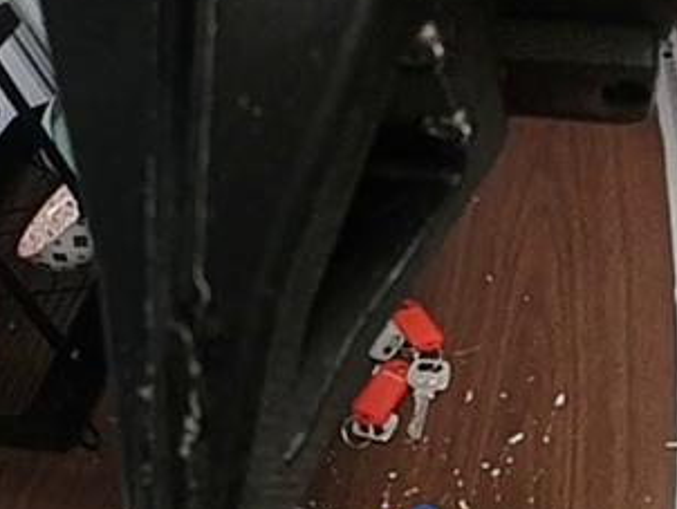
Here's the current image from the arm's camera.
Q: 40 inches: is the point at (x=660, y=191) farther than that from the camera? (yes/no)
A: no
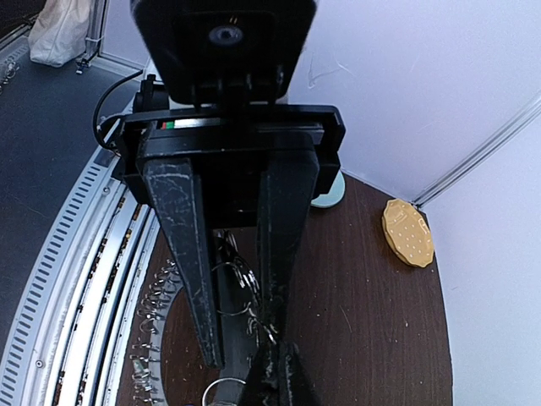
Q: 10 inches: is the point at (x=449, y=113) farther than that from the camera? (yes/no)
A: yes
